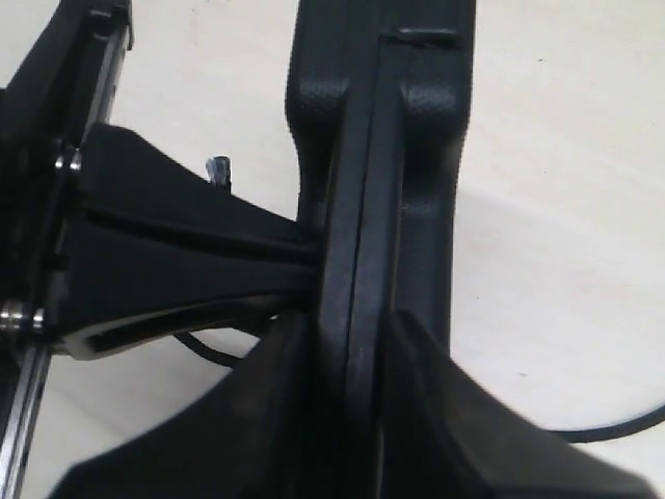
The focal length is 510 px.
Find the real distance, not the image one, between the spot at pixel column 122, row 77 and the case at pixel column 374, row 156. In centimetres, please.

35.0 cm

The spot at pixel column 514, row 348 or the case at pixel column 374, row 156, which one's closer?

the case at pixel column 374, row 156

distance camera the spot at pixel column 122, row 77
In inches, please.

16.6 in

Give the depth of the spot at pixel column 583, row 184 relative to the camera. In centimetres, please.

36.0 cm

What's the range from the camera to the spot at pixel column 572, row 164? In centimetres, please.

36.6 cm

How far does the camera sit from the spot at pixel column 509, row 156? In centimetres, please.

37.2 cm

